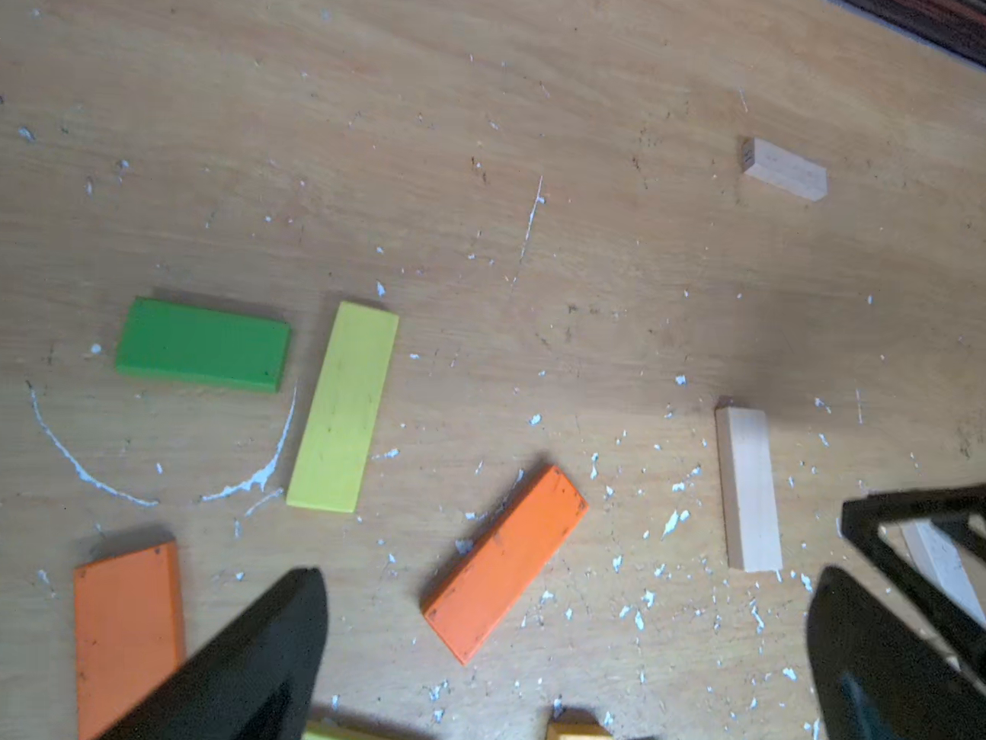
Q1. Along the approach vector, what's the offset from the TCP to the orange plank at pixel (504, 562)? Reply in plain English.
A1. The axial distance from the jaws to the orange plank at pixel (504, 562) is 10.6 centimetres.

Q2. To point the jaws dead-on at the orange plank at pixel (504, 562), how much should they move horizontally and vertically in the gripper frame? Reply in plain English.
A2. The sideways and vertical offset from the gripper's axis to the orange plank at pixel (504, 562) is 2.4 centimetres left and 12.9 centimetres down.

